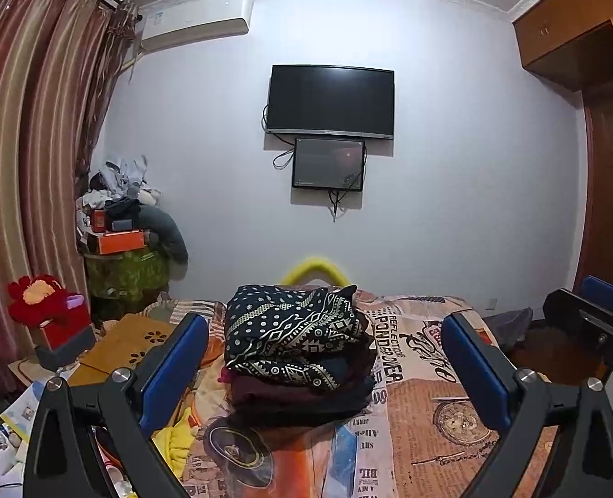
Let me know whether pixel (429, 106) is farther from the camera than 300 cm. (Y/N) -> N
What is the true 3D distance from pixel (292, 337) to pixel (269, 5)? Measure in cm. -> 200 cm
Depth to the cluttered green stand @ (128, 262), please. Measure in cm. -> 127 cm
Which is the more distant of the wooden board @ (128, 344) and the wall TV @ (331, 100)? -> the wall TV
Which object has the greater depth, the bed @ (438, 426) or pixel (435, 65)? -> pixel (435, 65)
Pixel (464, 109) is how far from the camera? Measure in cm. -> 138 cm
